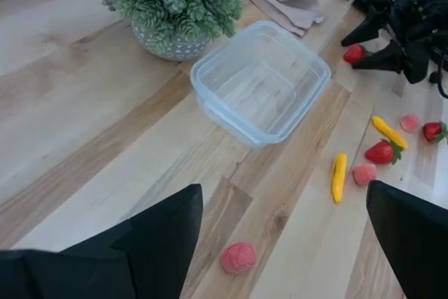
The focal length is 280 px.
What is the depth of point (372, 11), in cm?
49.1
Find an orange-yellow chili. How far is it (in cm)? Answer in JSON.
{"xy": [389, 132], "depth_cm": 43.0}
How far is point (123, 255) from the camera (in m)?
0.057
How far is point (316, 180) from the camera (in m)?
0.342
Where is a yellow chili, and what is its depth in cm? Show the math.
Location: (339, 177)
Opposite edges: (335, 202), (342, 153)
Apparent span = sqrt((342 - 335)^2 + (202 - 153)^2) = 49 px
True span: about 6.4 cm
Depth = focal length * true span / apparent span = 280 * 6.4 / 49 = 36.6 cm
